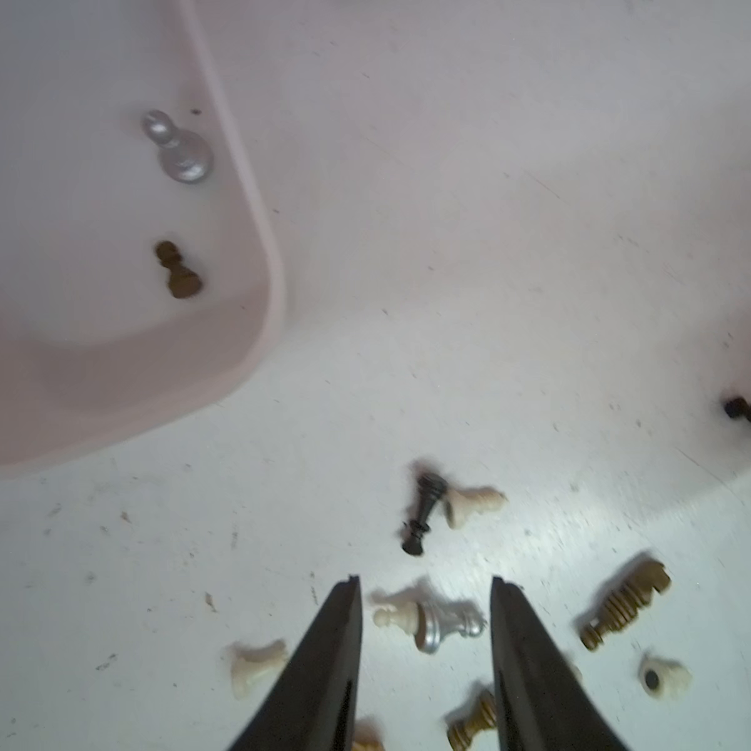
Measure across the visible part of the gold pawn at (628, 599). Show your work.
Actual span ≈ 6.3 cm
Endpoints: (583, 643), (663, 567)
Apparent span = √((663 − 583)² + (643 − 567)²) = 110 px
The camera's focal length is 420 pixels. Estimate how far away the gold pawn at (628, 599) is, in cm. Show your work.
Depth = focal length × actual span ÷ apparent span = 420 × 6.3 ÷ 110 = 24.1 cm
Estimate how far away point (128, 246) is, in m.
0.225
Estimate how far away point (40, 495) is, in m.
0.220
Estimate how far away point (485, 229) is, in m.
0.249
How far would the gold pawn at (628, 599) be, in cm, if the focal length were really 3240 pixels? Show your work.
Depth = focal length × actual span ÷ apparent span = 3240 × 6.3 ÷ 110 = 185.6 cm
